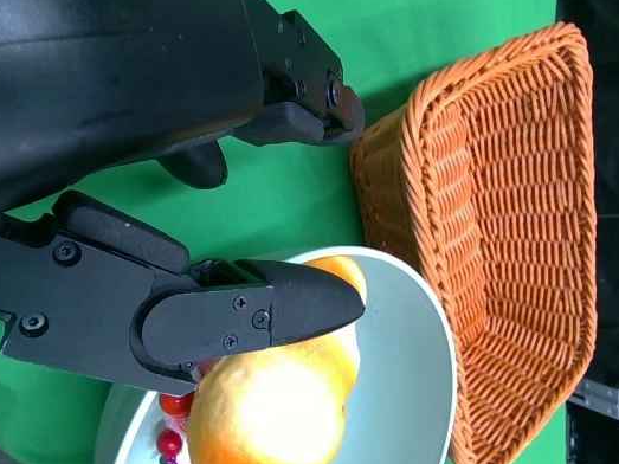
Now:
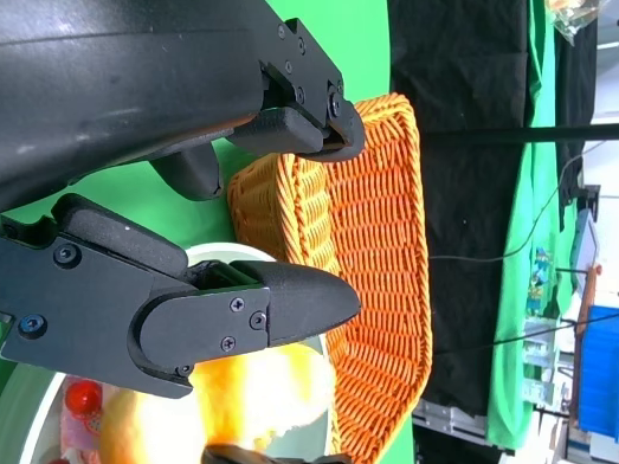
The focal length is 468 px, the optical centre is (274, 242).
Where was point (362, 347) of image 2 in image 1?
[506, 323]
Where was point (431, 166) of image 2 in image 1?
[609, 107]
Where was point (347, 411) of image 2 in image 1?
[483, 394]
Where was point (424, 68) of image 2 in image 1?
out of view
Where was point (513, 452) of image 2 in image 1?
out of view
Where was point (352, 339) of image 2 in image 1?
[493, 313]
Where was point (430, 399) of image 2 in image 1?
[592, 377]
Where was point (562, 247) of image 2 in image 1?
out of view
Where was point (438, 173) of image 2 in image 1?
[618, 114]
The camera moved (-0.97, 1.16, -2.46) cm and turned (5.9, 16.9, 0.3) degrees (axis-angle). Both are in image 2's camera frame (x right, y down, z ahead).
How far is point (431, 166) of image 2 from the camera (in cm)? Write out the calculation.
In image 1: (609, 107)
Lens distortion: too large to triangulate
Estimated depth ~ 87.5 cm
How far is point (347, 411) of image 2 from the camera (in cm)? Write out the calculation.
In image 1: (483, 394)
Lens distortion: small
Without the rotation = (483, 394) rotated by (-5.9, -16.9, -0.3) degrees = (338, 434)
Parallax in y = 434 - 411 = 23 px
Pixels from centre = 434 - 242 = 192 px
Depth = (focal length * move down - pixels from centre * move ahead) / parallax = (468 * 1.16 - 192 * (-2.46)) / 23 = (542.88 - (-472.32)) / 23 = 1015.2 / 23 = 44.1 cm
